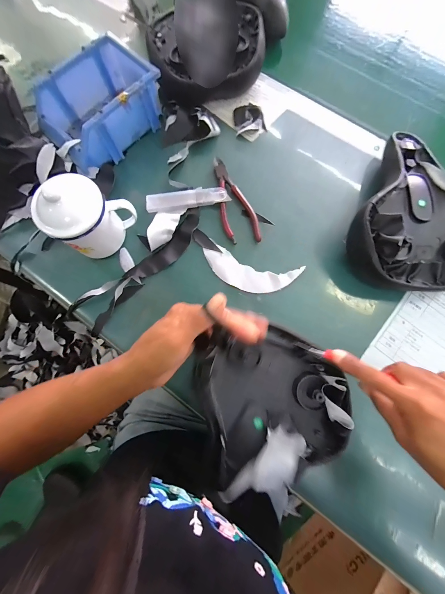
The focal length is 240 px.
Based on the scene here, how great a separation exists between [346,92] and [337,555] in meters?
1.23

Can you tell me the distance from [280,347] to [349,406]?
9.7cm

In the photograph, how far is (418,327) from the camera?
1.122 feet

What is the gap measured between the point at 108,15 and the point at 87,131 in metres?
0.58

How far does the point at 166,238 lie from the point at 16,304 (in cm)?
60.7

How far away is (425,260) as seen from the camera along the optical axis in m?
0.32

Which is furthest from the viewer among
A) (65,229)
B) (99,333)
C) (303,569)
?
(303,569)

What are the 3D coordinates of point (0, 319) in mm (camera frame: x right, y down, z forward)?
(-676, 68, 716)

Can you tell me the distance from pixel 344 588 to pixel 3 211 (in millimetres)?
1227

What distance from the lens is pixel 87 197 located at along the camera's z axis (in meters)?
0.28

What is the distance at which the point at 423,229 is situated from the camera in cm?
32.9

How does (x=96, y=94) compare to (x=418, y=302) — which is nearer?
(x=418, y=302)

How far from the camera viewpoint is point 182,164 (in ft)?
1.32

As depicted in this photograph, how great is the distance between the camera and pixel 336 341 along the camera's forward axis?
33.5cm

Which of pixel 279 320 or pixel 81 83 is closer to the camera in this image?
pixel 279 320

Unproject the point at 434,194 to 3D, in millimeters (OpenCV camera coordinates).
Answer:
(301, -145, 334)

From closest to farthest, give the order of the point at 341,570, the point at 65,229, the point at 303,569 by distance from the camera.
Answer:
the point at 65,229 < the point at 341,570 < the point at 303,569

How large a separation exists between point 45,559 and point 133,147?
0.49 meters

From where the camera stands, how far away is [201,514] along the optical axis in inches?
7.83

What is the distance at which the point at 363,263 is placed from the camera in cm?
32.8

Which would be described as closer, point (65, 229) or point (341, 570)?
point (65, 229)

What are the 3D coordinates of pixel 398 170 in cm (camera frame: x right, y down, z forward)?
(24.8, -17.8, 33.2)

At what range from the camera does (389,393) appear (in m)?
0.21
